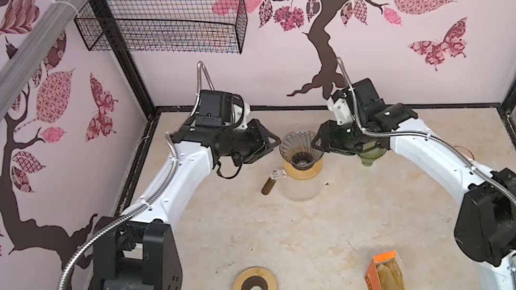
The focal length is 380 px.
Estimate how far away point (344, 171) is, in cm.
107.5
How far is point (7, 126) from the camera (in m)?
0.688
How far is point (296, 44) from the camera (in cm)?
110.5
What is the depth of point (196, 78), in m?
0.709
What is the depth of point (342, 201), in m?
1.021
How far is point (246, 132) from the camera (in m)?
0.785
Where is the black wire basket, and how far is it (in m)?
(195, 22), 0.812 m
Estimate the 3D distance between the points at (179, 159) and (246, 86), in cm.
66.7
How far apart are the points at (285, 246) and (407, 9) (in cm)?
70.9
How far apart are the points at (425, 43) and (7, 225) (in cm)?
108.5
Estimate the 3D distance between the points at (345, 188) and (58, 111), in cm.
70.7
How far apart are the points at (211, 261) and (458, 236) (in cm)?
58.5
